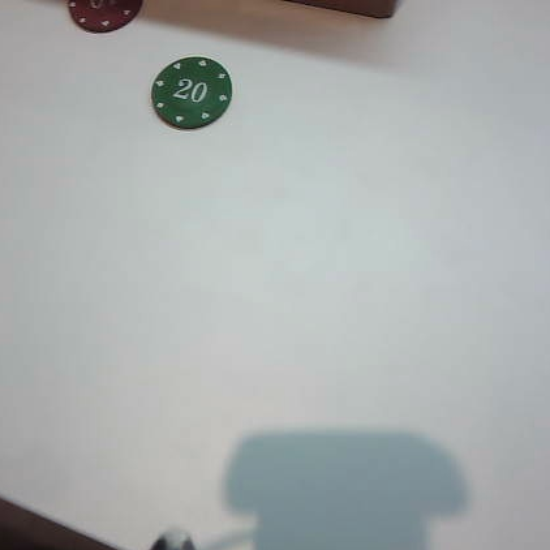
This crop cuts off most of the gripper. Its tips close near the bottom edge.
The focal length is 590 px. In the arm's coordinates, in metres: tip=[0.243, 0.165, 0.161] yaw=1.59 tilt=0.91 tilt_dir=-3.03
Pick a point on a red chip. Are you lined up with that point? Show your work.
Red chip: at (98, 20)
Where the gripper would land if lowered vertically: (245, 537)
Error right in the picture ≈ -0.077 m
Error up in the picture ≈ 0.244 m
Picture right, in the arm's axes = (cos(yaw), sin(yaw)) = (cos(1.59), sin(1.59)) = (-0.019, 1.000)
Picture up, in the arm's axes = (-sin(yaw), cos(yaw)) = (-1.000, -0.019)
Move = error right × picture right + error up × picture up = -0.077 × (-0.019, 1.000) + 0.244 × (-1.000, -0.019) = (-0.243, -0.082) m
New position = tip + move = (0.243, 0.165) + (-0.243, -0.082) = (0.000, 0.083) m
Distance to move = √((-0.243)² + (-0.082)²) = 0.256 m
Lined up (within 0.02 m)? 0.256 ≥ 0.02, so no
